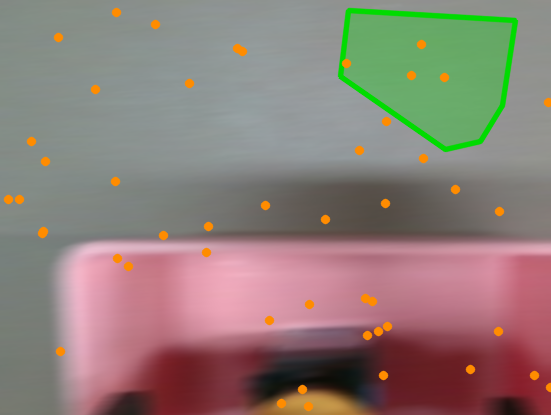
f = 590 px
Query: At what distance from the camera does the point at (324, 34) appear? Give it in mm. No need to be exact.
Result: Approximately 220 millimeters.
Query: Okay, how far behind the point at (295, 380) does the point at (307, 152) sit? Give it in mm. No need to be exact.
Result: Close to 46 millimeters.
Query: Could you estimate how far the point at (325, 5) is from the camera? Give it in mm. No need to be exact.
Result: The point at (325, 5) sits about 219 millimeters away.
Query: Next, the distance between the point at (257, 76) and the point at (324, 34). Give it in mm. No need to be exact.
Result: They're about 30 millimeters apart.
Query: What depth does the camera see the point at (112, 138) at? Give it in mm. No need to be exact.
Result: Estimated at 232 millimeters.
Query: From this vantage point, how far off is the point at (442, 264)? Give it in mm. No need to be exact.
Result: About 220 millimeters.
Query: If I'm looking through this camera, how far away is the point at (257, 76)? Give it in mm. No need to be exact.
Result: It's about 224 millimeters away.
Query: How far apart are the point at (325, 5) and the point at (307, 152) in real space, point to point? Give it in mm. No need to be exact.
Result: It comes to 56 millimeters.
